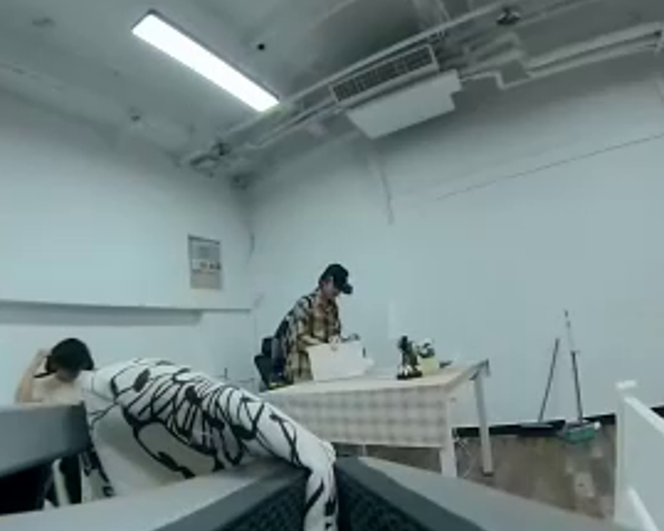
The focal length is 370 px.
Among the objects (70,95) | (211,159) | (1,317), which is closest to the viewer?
(1,317)

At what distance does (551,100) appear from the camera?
285.8 cm

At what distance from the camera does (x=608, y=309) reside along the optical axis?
2.493m

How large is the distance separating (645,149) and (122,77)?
14.367 ft

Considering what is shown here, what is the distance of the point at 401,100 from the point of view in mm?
2943

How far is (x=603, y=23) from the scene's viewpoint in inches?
97.91

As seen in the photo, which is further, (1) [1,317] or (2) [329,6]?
(2) [329,6]

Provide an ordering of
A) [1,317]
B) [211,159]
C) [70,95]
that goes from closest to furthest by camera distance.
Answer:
[1,317] < [70,95] < [211,159]

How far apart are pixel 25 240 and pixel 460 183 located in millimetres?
3584

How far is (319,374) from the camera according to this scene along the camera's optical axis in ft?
7.163

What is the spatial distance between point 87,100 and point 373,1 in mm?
2432

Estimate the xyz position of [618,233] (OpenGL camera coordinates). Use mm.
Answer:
(2246, 255, -2505)

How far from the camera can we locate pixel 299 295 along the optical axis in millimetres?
3957

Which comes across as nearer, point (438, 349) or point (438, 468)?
point (438, 468)

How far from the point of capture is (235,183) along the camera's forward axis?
4.355 metres

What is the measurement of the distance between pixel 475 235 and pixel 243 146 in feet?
7.800

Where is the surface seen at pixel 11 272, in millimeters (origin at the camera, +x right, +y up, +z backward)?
(-2275, -48, -2142)

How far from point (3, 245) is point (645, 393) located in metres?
4.842

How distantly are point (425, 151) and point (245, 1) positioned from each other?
6.719ft

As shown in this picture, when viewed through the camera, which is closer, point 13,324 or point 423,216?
point 13,324

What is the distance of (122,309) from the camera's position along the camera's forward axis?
2914 millimetres

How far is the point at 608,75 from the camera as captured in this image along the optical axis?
8.528 feet

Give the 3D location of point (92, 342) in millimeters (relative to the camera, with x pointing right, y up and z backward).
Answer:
(-1917, -612, -2635)
